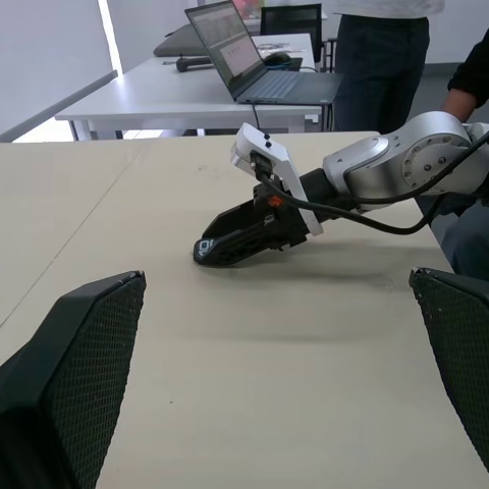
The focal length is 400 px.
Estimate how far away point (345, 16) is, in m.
0.984
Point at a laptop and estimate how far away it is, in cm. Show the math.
Pixel: (221, 30)
Edges: (192, 23), (311, 104)
Apparent span = √((311 − 192)² + (104 − 23)²) = 144 px
Actual span ≈ 32.1 cm
Distance = focal length × actual span ÷ apparent span = 400 × 32.1 ÷ 144 = 89.2 cm
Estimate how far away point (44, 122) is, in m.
1.164
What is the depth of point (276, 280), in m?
0.341
